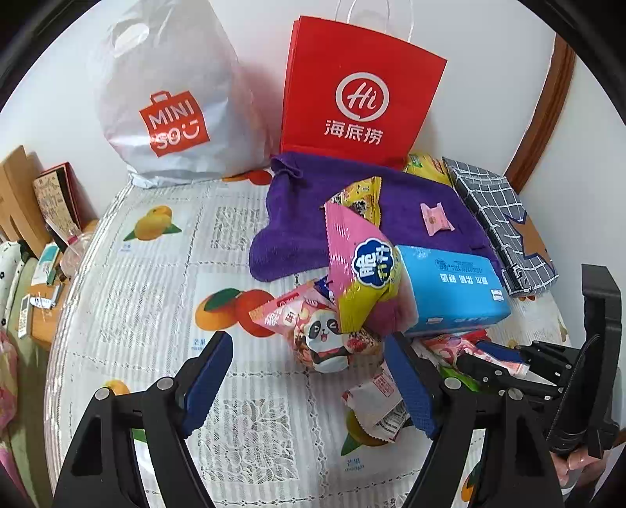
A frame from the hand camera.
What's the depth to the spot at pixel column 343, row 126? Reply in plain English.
About 32.8 cm.
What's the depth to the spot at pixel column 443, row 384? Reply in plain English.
About 6.8 cm.
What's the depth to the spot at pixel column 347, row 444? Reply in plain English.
About 16.1 cm.
